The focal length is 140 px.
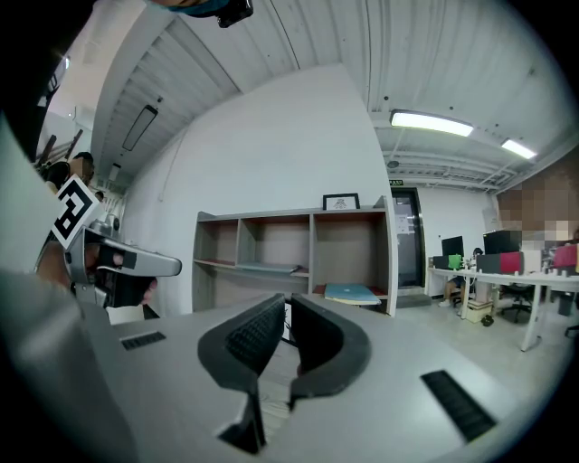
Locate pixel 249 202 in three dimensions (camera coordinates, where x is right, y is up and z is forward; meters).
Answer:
(-0.224, 0.152, 0.723)

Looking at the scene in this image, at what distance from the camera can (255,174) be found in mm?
744

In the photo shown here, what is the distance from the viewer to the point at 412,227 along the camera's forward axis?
2.57 meters

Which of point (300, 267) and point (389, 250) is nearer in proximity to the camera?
point (389, 250)

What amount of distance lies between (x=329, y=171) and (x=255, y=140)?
56.5cm

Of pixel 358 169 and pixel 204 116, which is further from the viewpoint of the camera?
pixel 204 116

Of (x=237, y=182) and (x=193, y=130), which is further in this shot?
(x=193, y=130)

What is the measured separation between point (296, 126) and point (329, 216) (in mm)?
644

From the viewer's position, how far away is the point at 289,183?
2.180ft

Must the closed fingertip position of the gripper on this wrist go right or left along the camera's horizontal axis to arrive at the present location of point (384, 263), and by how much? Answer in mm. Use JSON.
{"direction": "right", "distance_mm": 320}

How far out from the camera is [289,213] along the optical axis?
1.619 feet

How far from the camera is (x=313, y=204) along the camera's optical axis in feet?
1.99

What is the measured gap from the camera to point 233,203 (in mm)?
759

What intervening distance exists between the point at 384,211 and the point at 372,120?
1.82 meters

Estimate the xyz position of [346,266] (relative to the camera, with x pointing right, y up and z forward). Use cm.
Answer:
(22.5, -14.8, 51.9)

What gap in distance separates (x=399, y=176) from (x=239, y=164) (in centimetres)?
337.5

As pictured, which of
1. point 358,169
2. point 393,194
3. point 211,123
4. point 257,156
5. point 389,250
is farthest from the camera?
point 393,194

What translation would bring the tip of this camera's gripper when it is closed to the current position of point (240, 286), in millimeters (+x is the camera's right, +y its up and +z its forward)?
(-252, -240, 550)

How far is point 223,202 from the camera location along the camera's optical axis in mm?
791

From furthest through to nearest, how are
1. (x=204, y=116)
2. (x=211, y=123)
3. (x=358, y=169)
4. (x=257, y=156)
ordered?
(x=204, y=116)
(x=211, y=123)
(x=257, y=156)
(x=358, y=169)

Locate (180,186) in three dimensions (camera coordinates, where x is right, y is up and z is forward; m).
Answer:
(-1.018, 0.400, 1.039)

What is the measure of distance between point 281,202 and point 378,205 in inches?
16.74

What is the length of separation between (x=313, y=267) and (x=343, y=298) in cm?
14.6

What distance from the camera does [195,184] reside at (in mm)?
944

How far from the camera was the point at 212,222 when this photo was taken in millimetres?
651

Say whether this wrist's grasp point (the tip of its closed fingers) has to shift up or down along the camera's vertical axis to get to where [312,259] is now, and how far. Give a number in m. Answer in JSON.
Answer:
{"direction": "down", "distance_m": 0.046}

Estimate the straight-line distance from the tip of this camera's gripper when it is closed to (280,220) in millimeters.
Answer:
480
